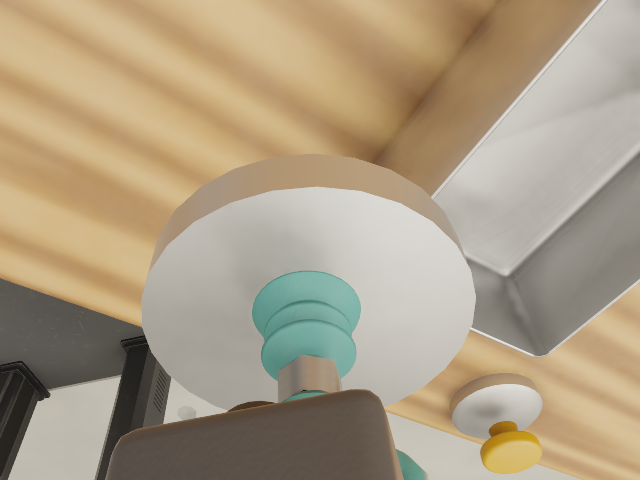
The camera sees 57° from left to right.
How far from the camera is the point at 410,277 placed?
5.19 inches

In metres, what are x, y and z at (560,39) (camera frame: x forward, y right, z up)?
(0.279, 0.114, 0.095)

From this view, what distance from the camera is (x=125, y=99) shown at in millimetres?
375

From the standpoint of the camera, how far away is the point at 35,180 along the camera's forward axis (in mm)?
408

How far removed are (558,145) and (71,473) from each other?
2.271 meters

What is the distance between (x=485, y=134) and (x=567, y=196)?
0.169m

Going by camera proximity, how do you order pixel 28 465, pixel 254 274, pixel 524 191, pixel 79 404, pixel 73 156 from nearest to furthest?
pixel 254 274, pixel 73 156, pixel 524 191, pixel 79 404, pixel 28 465

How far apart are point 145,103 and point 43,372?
127.7 cm

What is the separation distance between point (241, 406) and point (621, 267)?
1.255 feet

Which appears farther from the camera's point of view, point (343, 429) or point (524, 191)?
point (524, 191)

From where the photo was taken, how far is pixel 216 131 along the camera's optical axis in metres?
0.393

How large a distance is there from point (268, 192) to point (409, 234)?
31 millimetres

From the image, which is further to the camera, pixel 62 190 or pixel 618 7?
pixel 62 190

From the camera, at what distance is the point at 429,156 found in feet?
1.133

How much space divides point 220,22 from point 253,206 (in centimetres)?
26.3

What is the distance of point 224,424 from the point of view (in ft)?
0.214

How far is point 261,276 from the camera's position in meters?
0.128

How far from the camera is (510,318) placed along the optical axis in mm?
437

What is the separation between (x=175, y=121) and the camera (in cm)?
38.7

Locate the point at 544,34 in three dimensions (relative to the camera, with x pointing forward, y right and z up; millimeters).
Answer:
(292, 111, 102)

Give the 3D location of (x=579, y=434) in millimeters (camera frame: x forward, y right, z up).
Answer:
(644, 283, -212)

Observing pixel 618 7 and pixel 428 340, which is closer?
pixel 428 340

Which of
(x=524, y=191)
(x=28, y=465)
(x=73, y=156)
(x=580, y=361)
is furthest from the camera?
(x=28, y=465)
